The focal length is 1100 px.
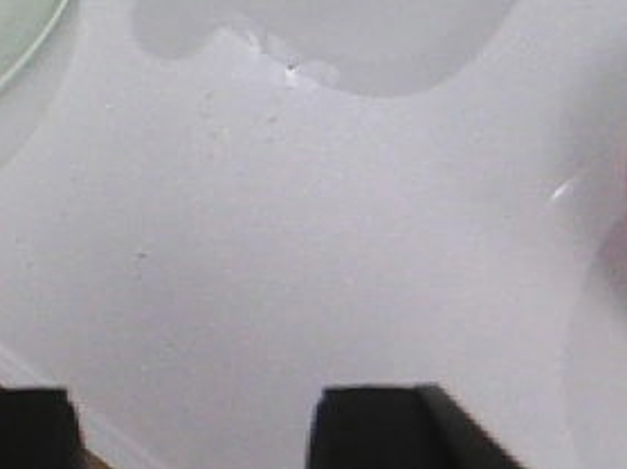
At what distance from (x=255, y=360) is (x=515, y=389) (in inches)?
3.18

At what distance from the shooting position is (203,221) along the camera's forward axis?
365 mm

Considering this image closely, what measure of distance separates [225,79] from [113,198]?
5.9 centimetres

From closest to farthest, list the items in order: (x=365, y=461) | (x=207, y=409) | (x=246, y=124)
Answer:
(x=365, y=461) → (x=207, y=409) → (x=246, y=124)

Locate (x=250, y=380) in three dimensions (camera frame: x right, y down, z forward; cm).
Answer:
(-2.0, 4.6, 34.9)

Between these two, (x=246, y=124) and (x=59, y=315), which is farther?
(x=246, y=124)

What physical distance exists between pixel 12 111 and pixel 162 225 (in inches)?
2.63

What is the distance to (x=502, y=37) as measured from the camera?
40.3 cm

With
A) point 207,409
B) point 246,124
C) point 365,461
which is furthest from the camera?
point 246,124

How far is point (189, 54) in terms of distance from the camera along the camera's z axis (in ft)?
1.26

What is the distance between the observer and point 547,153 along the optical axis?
388 mm

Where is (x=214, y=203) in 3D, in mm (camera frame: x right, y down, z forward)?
(-33, -10, 368)

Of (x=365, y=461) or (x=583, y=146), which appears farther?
(x=583, y=146)

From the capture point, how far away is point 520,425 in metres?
0.35

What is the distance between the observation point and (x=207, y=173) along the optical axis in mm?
371

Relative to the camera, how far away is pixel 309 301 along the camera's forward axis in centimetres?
36.0

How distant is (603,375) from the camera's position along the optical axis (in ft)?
1.19

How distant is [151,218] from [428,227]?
91mm

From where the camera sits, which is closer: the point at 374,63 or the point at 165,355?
the point at 165,355

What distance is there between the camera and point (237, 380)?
0.35 meters

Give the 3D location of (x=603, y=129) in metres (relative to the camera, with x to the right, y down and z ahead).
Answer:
(0.098, -0.037, 0.394)

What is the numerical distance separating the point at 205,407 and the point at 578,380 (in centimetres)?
11.6

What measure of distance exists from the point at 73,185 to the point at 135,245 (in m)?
0.03
